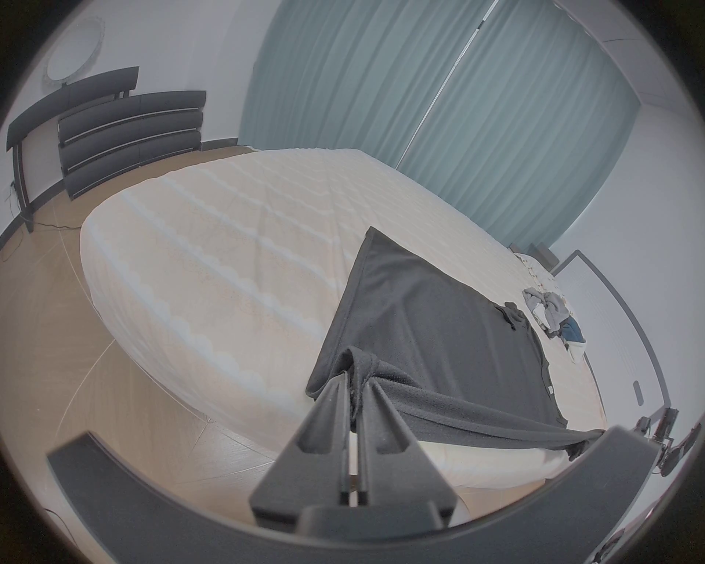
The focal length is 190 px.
Q: Depth check: is the point at (x=235, y=147) in front of the point at (x=206, y=196) from the camera's point of view?
A: no
Q: Check which of the point at (x=467, y=249) and the point at (x=332, y=219) is farther from the camera.
A: the point at (x=467, y=249)
Q: Can you tell how far the point at (x=333, y=108) is from the camera, in cm?
A: about 123.5 cm
Q: Given the point at (x=336, y=221) and the point at (x=314, y=347), return the one farther from the camera.
A: the point at (x=336, y=221)
Q: distance from the point at (x=206, y=196) to the point at (x=235, y=147), in cm?
A: about 224.3 cm
